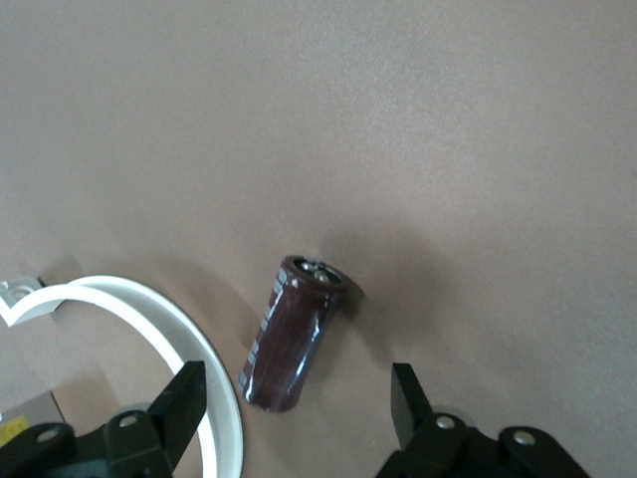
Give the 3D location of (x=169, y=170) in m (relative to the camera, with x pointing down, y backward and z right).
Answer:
(-0.037, -0.195, -0.077)

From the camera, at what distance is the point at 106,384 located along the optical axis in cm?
22.8

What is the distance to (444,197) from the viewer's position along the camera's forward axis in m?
0.152

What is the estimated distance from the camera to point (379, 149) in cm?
15.9

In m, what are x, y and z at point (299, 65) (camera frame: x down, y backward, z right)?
(-0.077, -0.167, -0.010)

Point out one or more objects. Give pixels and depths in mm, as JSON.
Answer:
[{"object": "dark brown electrolytic capacitor", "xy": [294, 334], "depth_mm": 152}, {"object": "white curved strip", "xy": [189, 339], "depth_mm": 192}]

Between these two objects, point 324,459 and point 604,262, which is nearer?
point 604,262

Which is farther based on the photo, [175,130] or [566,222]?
[175,130]

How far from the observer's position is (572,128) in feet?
0.444

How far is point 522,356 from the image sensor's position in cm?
14.9

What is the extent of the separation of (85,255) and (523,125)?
23.2 centimetres

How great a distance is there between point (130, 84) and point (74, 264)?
11.0 centimetres

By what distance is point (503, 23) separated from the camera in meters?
0.139

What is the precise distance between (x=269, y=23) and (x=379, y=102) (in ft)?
0.205

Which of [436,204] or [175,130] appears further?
[175,130]

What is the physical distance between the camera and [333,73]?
162 mm

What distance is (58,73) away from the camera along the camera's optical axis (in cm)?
21.4

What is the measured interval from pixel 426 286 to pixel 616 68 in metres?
0.100
